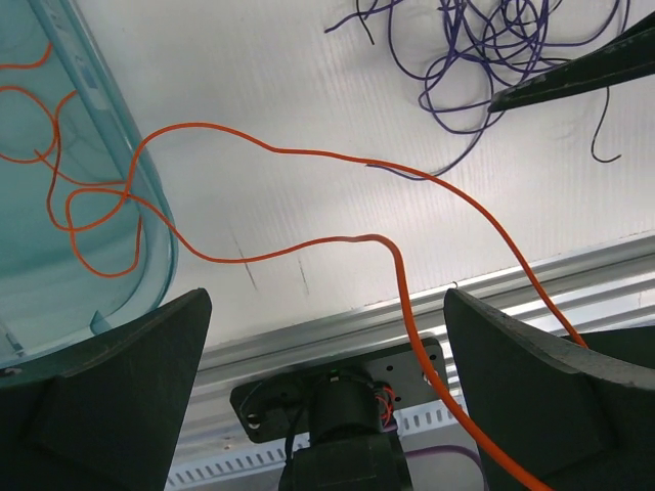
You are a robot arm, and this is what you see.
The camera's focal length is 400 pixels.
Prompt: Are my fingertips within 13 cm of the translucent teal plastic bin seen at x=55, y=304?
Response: No.

